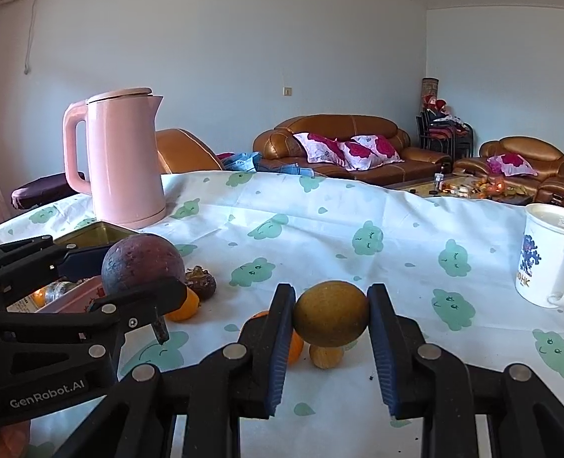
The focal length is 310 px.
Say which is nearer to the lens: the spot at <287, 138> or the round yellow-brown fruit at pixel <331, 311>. the round yellow-brown fruit at pixel <331, 311>
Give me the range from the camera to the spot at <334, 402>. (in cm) about 18.1 centimetres
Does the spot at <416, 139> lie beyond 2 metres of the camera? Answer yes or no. yes
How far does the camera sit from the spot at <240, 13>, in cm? about 234.1 centimetres
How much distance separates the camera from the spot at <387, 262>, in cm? about 35.5 centimetres
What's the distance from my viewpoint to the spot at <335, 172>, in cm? about 233.4 centimetres
